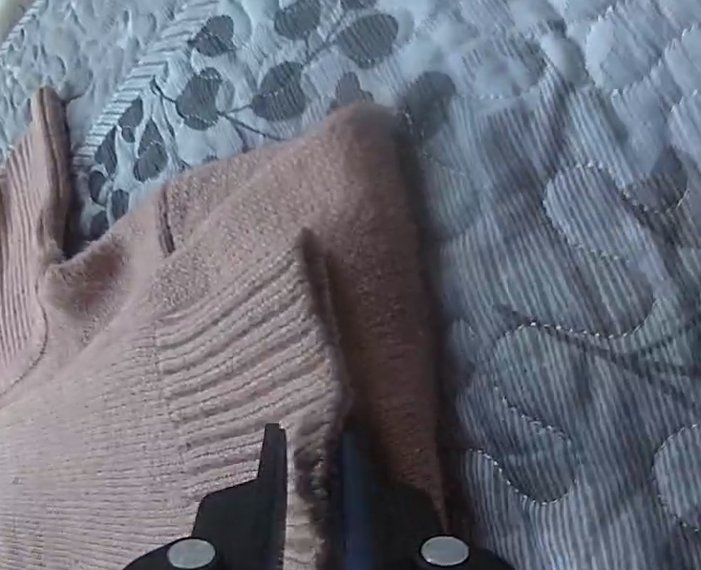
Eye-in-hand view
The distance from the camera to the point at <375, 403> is 13 cm.
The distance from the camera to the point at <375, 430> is 13 cm.
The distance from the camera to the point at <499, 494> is 13 cm.
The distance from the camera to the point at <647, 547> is 10 cm.
